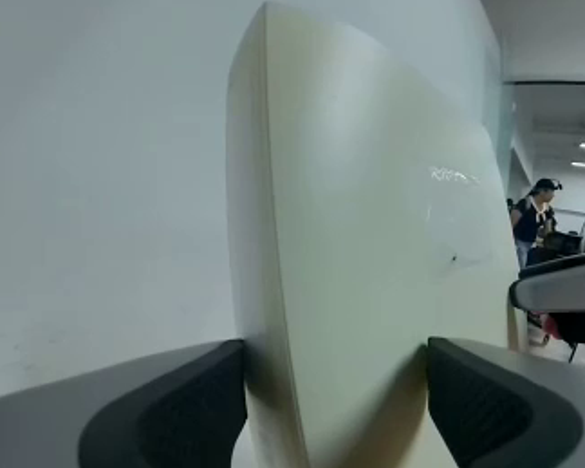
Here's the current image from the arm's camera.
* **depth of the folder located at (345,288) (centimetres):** 8.5
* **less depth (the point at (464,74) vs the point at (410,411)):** point at (410,411)
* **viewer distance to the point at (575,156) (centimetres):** 344.3
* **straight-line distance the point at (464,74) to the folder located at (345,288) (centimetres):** 150.9
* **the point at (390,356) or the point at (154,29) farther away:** point at (154,29)
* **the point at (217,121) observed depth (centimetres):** 43.1
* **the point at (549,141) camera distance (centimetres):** 379.3
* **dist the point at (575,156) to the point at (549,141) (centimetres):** 60.2
